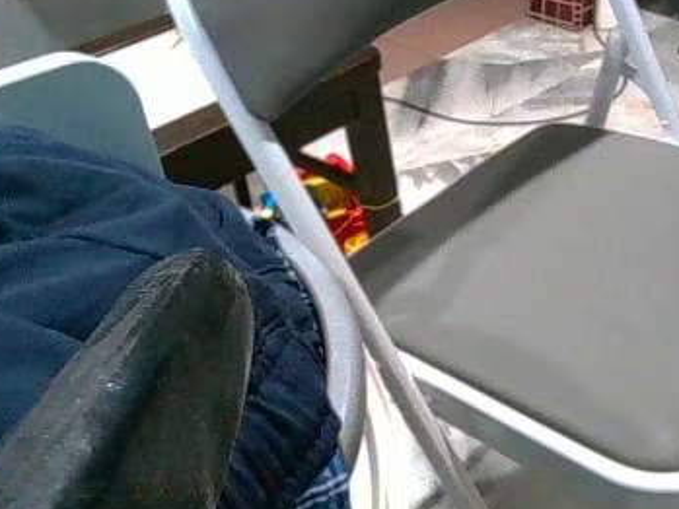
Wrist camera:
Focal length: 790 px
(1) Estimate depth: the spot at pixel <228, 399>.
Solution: 93 mm
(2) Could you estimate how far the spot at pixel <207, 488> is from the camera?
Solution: 86 mm
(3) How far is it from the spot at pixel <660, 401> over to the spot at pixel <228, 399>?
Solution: 467 mm
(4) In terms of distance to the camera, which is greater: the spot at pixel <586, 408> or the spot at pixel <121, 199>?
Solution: The spot at pixel <586, 408>
